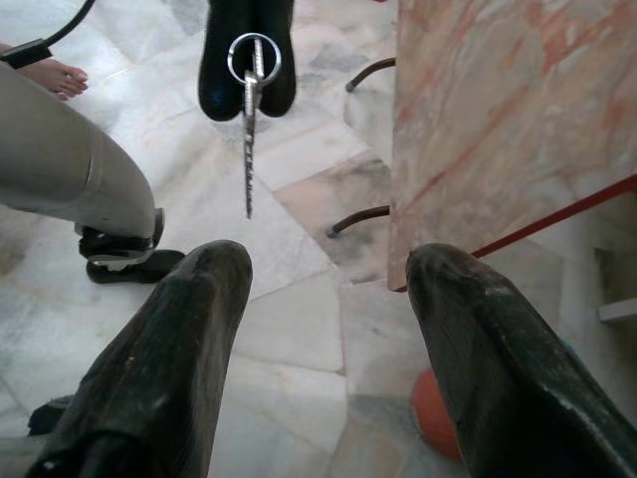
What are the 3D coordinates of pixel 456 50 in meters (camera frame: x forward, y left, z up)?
(0.663, -0.231, 0.306)

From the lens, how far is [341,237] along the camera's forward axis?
3.251 feet

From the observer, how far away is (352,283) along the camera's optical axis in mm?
952

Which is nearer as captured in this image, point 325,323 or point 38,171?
point 38,171

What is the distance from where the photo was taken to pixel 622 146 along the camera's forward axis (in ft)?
1.110

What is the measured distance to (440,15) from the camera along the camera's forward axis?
29.92 inches

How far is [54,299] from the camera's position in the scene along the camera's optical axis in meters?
0.781

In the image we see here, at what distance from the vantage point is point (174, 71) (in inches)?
41.67

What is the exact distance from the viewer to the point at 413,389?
35.13 inches

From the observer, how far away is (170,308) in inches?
2.54

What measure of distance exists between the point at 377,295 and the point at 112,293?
57.8cm

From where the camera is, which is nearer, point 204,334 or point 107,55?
point 204,334

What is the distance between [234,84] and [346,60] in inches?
46.59

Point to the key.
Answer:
[248, 149]

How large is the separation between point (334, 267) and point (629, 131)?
2.230ft

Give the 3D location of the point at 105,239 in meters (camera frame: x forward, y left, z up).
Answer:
(0.461, 0.246, -0.006)

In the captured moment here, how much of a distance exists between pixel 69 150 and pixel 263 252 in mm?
631
